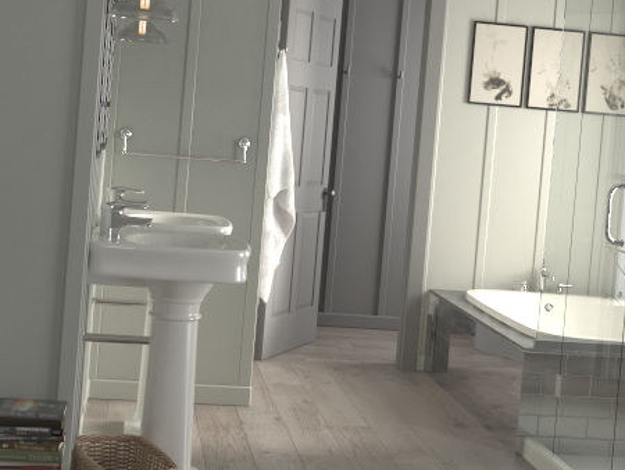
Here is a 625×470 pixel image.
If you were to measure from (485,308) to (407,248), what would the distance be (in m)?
0.82

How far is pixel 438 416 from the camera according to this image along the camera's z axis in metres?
5.90

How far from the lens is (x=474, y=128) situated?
6860 mm

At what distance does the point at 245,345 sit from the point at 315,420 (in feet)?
1.58

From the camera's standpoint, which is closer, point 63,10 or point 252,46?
point 63,10

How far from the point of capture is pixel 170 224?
485cm

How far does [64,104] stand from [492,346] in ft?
8.71

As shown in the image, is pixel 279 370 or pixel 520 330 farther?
pixel 279 370

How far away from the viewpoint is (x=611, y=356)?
176 inches

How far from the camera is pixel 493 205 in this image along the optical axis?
22.7 ft

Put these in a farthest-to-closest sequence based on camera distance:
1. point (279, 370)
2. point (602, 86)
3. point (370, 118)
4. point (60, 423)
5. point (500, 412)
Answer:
1. point (370, 118)
2. point (279, 370)
3. point (500, 412)
4. point (602, 86)
5. point (60, 423)

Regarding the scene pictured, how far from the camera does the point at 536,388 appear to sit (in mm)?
5236

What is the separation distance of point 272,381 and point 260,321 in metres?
0.57

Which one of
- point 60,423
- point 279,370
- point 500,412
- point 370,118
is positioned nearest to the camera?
point 60,423

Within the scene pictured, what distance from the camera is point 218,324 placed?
5731 mm

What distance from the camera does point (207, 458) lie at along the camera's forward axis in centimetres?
487

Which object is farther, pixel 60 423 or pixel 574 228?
pixel 574 228

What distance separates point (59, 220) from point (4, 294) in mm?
283

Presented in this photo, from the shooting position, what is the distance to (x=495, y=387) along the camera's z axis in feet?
18.5

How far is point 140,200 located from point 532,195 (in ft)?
8.87

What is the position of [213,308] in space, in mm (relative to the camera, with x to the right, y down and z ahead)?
(-462, 336, 5718)

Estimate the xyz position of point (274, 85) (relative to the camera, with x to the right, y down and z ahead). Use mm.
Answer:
(-177, -691, 5646)

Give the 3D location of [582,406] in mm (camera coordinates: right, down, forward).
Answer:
(1024, 648, 4718)
